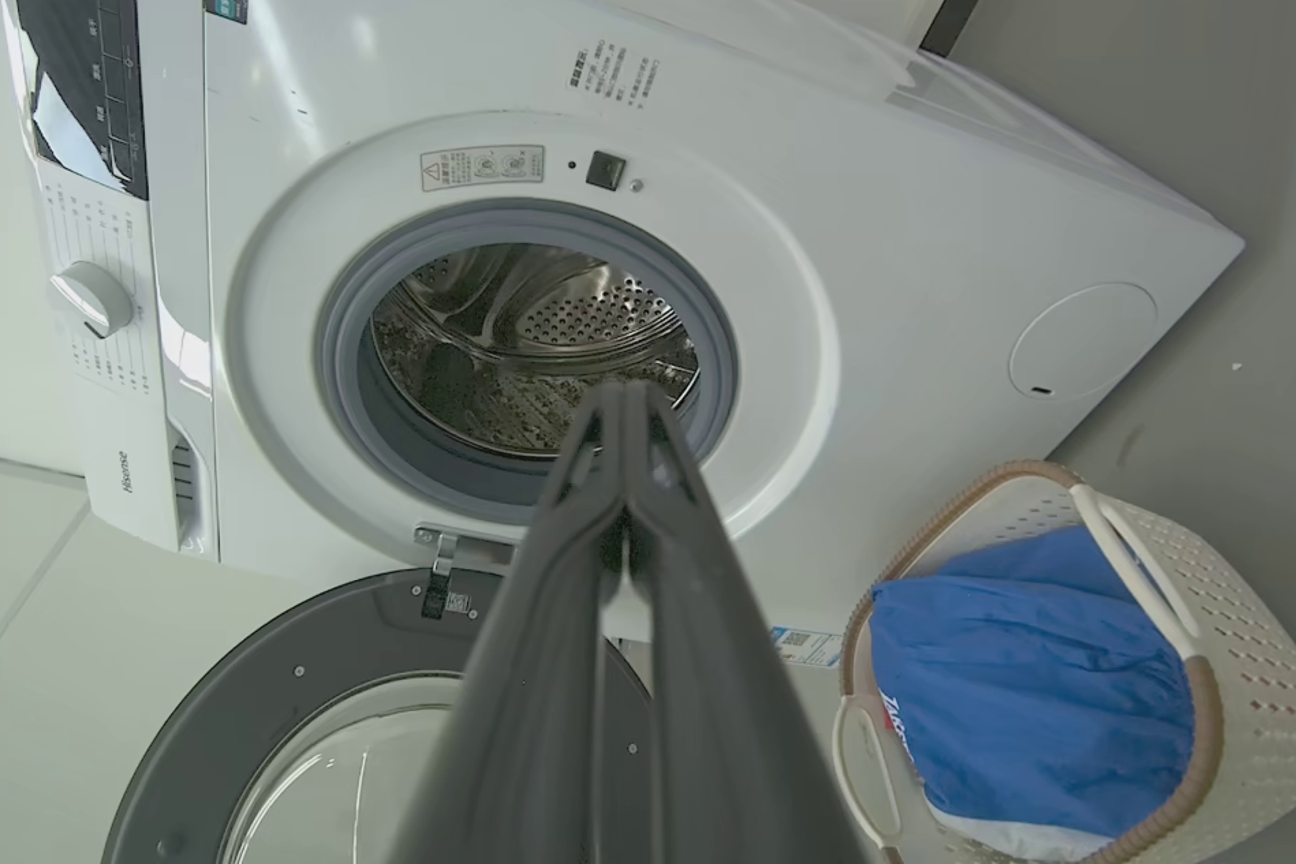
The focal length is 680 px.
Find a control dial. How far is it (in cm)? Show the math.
Location: (89, 295)
Edges: (66, 269), (120, 328)
Apparent size = √((120 - 66)² + (328 - 269)²) = 80 px
Actual size ≈ 5.3 cm
Depth = focal length · actual size / apparent size = 680 · 5.3 / 80 = 45.0 cm
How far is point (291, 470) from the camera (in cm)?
59.6
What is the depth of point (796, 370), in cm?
53.8
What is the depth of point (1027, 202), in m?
0.439
